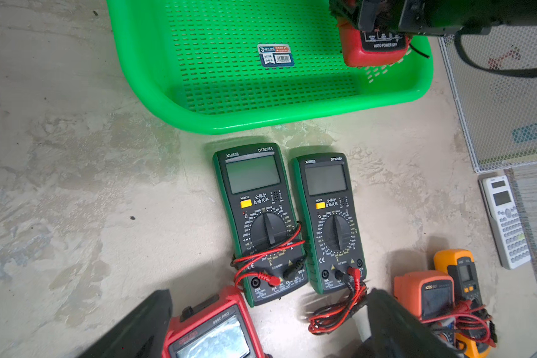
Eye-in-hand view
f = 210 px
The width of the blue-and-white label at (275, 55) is 3.6 cm.
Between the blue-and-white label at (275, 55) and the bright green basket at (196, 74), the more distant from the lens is the blue-and-white label.
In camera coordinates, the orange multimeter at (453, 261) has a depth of 31.6 cm.
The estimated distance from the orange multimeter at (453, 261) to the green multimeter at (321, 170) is 24.7 cm.
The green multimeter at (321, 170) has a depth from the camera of 28.3 cm.
